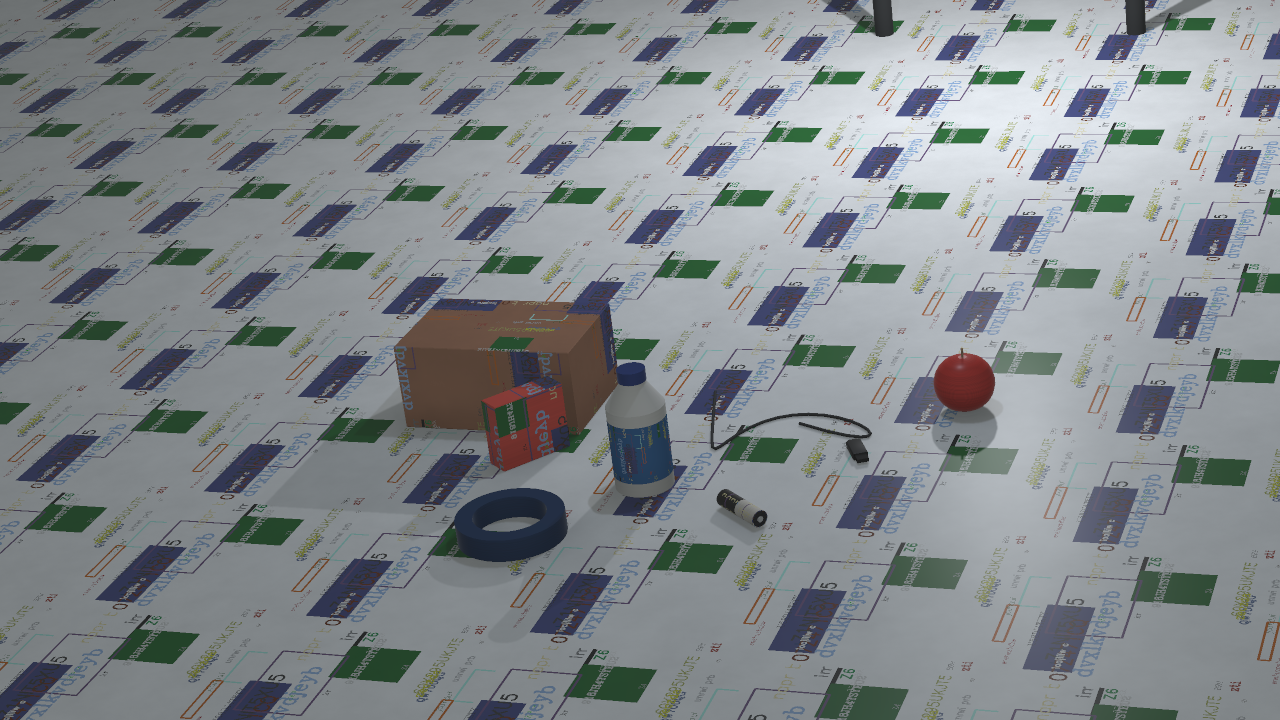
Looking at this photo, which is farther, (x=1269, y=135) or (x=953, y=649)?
(x=1269, y=135)

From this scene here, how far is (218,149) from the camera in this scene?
3952 millimetres

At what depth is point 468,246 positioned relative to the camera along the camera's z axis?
11.417ft

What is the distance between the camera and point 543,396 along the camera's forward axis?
286.7cm

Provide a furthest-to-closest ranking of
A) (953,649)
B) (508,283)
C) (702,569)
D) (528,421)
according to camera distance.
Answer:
(508,283)
(528,421)
(702,569)
(953,649)

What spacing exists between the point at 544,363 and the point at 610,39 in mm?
1412

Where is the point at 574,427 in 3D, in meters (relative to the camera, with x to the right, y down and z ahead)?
(-0.071, 0.073, 2.926)

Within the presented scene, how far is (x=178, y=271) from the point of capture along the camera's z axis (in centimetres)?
351.8

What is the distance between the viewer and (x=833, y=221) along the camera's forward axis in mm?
3413

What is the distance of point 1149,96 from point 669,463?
1228mm

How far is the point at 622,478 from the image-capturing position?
277.6 cm

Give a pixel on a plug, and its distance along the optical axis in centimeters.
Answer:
[857, 450], 280.0 centimeters

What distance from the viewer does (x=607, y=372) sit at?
3.002m

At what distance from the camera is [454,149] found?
3.831m

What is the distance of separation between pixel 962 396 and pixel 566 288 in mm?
651

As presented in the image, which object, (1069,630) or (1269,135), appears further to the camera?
(1269,135)

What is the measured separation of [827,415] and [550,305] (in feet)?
1.131

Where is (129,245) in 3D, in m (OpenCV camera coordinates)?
(-0.686, -0.154, 3.628)
